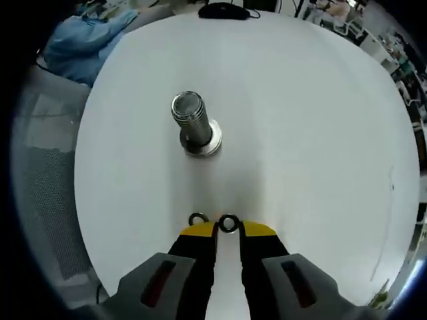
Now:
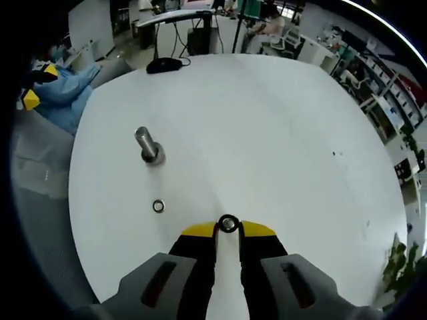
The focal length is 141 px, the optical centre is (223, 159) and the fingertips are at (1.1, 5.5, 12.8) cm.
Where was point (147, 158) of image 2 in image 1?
[189, 143]
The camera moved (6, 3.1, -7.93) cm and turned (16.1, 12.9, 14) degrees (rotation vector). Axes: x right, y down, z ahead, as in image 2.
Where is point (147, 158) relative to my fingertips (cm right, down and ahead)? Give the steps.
Same point in image 1: (189, 143)
Lens distortion: small
Without the rotation = (189, 143) rotated by (-16.1, -12.9, -14) degrees = (154, 197)
Disparity in y = 197 - 158 = 39 px
Pixels from centre = 197 - 159 = 38 px
Depth = (focal length × move down - pixels from centre × move ahead) / disparity = (141 × 3.1 - 38 × (-7.93)) / 39 = (437.1 - (-301.34)) / 39 = 738.44 / 39 = 18.9 cm
Right of the camera ≈ -11.4 cm
Down from the camera ≈ -0.2 cm
Offset = (right, down, depth) - fingertips = (-11.4, -0.2, 18.9) - (1.1, 5.5, 12.8) = (-12.5, -5.7, 6.1) cm
Would the fingertips close on that exact spot? no
